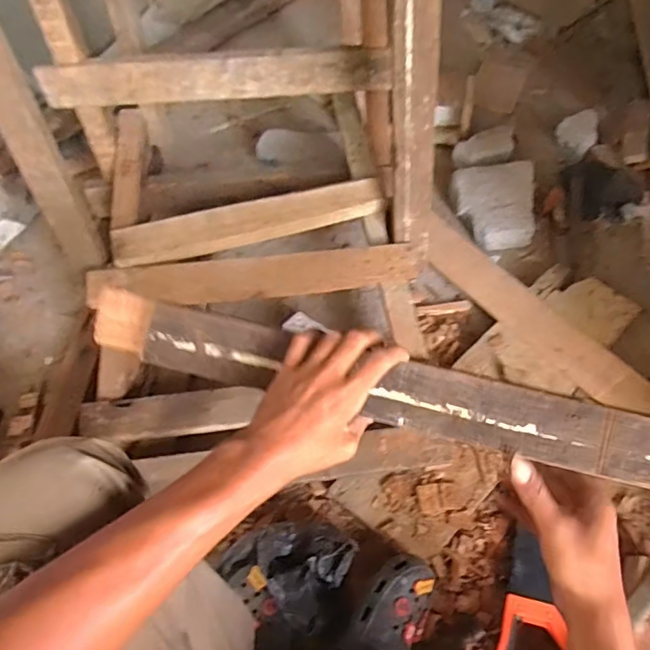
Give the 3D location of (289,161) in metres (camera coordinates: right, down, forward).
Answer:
(-0.072, -0.370, 1.284)

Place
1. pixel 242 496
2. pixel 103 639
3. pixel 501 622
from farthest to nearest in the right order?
pixel 501 622 → pixel 242 496 → pixel 103 639

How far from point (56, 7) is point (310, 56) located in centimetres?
36.7

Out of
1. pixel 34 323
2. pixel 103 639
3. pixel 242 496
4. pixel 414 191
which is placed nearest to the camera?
pixel 103 639

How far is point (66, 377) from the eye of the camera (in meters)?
0.954

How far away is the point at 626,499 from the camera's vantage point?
2.518ft

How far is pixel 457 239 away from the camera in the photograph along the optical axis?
1081 mm

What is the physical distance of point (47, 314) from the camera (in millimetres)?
1088

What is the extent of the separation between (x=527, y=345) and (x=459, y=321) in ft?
0.451

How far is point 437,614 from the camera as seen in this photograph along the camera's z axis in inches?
27.23

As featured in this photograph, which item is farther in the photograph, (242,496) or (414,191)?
(414,191)

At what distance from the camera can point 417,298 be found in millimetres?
1053

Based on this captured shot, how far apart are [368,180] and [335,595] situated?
66.2 cm

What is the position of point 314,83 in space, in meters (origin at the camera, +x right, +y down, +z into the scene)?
(-0.010, -0.386, 0.915)

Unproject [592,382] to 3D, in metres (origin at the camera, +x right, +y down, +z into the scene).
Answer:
(0.468, 0.101, 0.858)

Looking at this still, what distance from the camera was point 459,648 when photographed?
2.140 feet

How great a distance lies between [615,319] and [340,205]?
547mm

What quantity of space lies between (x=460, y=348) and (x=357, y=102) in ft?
1.601

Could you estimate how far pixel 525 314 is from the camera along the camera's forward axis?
96.4 centimetres

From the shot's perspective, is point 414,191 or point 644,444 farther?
point 414,191

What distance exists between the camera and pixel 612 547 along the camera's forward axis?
1.207ft

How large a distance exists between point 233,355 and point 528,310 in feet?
2.213

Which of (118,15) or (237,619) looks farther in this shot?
(118,15)
